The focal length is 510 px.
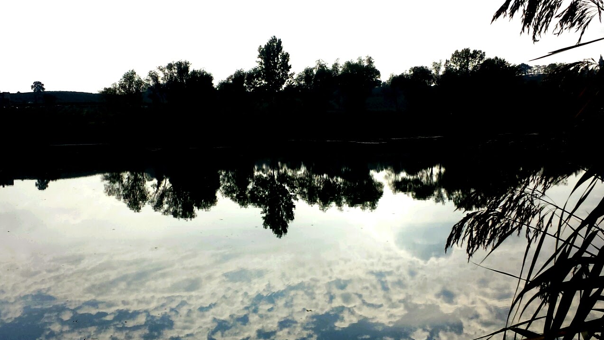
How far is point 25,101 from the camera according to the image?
51924mm

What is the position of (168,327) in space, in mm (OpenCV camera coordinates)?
(-1685, 1986, 6449)

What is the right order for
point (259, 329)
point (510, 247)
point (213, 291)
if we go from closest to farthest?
point (259, 329) → point (213, 291) → point (510, 247)

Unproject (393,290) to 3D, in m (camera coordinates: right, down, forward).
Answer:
(1.34, 1.77, 7.64)

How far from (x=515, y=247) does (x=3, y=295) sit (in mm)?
8895

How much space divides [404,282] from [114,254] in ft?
18.3

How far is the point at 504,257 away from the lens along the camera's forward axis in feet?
30.5

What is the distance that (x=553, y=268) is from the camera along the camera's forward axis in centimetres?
179

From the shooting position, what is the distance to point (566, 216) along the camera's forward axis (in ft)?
33.2

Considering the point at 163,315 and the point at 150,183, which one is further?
the point at 150,183

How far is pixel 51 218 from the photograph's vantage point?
1368 cm

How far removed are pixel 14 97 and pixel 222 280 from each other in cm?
5961

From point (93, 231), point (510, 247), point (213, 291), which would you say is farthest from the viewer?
point (93, 231)

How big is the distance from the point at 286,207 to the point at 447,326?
839 centimetres

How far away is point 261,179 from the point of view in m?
20.5

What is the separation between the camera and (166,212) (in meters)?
13.9

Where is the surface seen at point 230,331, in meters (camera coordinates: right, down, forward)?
(-0.88, 1.97, 6.30)

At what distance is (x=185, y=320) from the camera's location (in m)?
6.67

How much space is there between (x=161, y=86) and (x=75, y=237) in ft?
184

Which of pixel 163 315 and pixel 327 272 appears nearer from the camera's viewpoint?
pixel 163 315

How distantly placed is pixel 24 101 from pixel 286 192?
148ft

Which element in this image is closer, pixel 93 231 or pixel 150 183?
pixel 93 231

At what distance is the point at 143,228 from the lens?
39.6 ft
